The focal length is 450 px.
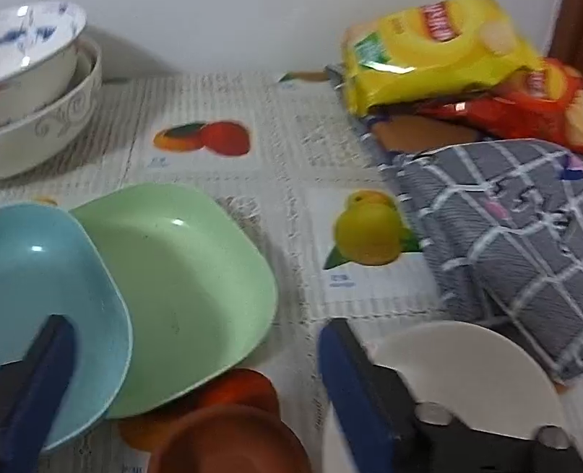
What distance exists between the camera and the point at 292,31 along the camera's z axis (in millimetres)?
445

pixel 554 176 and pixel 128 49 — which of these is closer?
pixel 554 176

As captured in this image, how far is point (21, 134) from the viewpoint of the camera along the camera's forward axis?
0.261 metres

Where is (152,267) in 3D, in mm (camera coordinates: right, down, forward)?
(-87, 20, 271)

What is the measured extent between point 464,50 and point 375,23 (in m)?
0.093

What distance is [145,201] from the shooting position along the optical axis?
28.2cm

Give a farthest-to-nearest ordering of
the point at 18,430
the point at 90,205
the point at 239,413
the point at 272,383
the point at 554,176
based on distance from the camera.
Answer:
1. the point at 554,176
2. the point at 90,205
3. the point at 272,383
4. the point at 239,413
5. the point at 18,430

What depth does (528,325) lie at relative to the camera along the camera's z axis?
0.700ft

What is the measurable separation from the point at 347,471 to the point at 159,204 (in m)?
0.204

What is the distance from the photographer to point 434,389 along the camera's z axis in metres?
0.206

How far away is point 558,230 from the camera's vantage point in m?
0.292

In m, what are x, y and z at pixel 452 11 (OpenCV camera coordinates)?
(0.157, -0.198, 0.352)

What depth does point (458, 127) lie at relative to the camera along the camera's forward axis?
1.331ft

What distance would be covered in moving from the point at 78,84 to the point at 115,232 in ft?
0.462

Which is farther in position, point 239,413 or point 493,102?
point 493,102

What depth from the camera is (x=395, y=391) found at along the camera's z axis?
0.089 meters

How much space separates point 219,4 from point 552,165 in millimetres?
346

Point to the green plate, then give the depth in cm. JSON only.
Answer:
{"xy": [188, 266], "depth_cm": 27.7}
